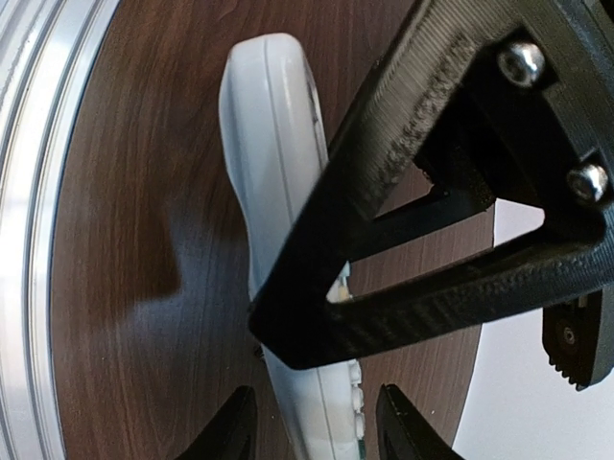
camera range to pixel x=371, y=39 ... 14.1 inches
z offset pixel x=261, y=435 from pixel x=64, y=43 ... 4.5 inches
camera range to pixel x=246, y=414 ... 3.3 inches
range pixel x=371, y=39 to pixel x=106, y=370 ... 17.4 inches
